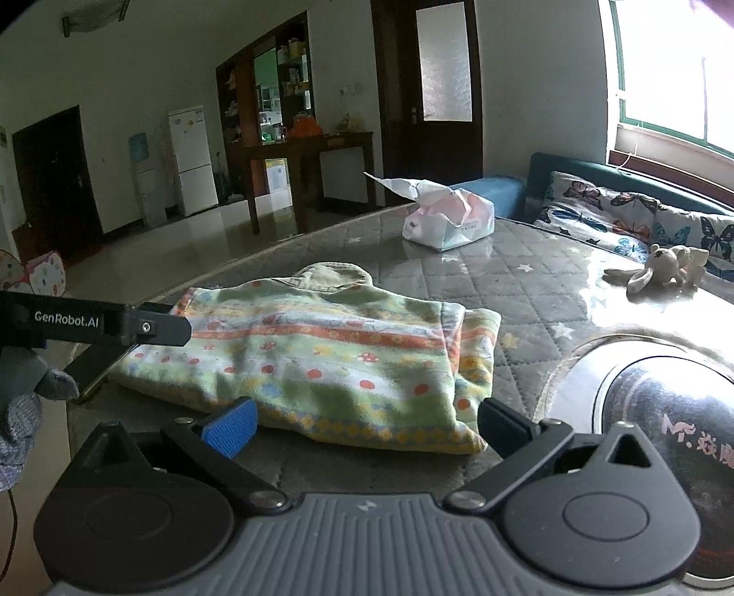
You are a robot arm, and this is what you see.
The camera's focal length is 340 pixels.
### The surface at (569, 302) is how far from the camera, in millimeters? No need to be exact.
322 mm

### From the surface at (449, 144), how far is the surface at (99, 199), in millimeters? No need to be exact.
4044 mm

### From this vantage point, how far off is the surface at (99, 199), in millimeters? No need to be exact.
3120 mm

